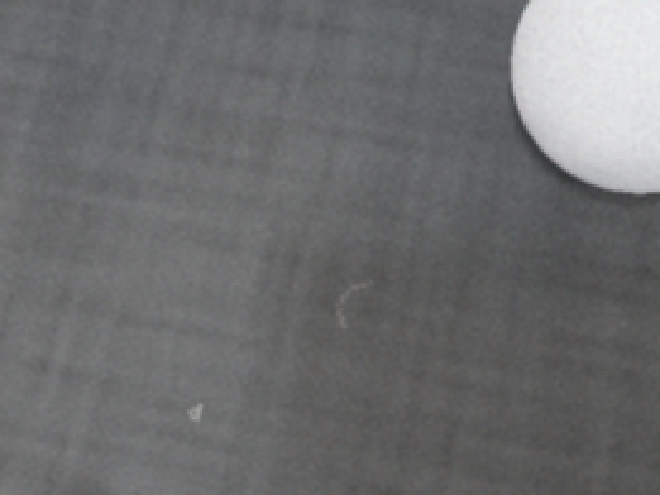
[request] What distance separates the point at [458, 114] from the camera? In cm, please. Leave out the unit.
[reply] 18.4
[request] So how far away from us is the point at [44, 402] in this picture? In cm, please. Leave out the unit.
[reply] 17.3
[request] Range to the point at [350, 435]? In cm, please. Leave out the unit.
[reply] 16.9
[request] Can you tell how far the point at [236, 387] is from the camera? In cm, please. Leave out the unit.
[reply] 17.2
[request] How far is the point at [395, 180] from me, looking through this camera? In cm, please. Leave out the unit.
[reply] 18.1
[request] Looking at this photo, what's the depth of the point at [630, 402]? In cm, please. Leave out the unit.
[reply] 16.9
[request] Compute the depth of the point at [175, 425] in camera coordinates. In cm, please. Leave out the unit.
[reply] 17.1
